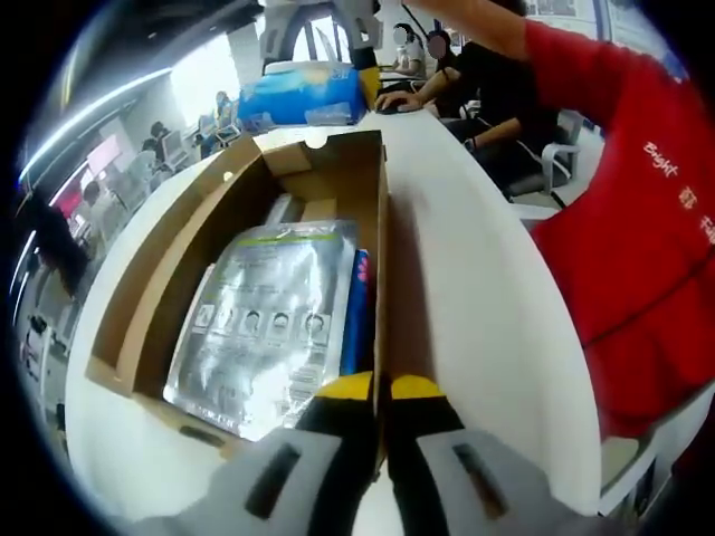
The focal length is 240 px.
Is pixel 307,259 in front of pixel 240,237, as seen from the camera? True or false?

true

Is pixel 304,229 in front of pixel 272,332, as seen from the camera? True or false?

false

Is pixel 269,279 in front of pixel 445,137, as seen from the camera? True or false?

true

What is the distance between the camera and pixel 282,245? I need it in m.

0.169 metres

